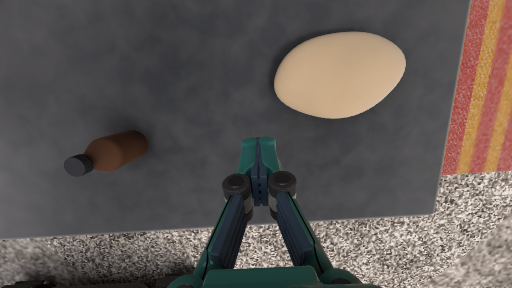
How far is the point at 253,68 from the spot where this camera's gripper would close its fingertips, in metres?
0.25

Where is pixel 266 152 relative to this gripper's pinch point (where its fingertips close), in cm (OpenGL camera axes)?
(0.4, 0.7, 1.4)

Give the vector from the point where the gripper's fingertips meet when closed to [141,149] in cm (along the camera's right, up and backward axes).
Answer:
(-21.4, 0.2, -22.0)

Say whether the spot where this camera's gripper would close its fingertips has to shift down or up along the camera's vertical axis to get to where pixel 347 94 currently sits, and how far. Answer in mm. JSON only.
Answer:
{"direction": "up", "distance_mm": 91}

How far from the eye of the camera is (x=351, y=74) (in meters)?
0.30

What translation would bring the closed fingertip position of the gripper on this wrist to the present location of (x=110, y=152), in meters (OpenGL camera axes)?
(-0.222, -0.001, -0.155)

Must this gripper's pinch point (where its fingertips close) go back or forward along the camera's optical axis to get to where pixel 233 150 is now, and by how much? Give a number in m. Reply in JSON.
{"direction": "forward", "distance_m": 0.246}

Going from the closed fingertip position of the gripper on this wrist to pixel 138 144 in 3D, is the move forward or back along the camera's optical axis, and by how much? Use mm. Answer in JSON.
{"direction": "forward", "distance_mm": 211}

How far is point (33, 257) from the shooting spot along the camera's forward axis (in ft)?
1.68

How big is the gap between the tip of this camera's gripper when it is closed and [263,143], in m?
0.01

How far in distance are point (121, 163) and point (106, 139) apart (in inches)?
1.68

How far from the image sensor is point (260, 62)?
341 mm

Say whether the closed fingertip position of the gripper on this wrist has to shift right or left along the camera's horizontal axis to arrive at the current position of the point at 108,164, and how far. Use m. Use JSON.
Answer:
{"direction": "left", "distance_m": 0.225}

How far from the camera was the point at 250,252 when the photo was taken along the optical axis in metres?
0.50

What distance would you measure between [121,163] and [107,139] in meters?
0.04

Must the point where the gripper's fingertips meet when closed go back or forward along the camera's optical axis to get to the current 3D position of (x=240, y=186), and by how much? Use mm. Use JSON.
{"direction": "back", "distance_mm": 39}

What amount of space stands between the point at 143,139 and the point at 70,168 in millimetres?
122

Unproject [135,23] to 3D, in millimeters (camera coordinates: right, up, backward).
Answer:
(-205, 205, -328)

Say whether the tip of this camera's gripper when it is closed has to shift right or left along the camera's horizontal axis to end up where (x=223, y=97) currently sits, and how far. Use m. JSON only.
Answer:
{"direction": "left", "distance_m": 0.062}

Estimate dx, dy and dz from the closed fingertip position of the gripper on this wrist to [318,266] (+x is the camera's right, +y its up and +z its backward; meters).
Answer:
(0.021, -0.033, 0.065)
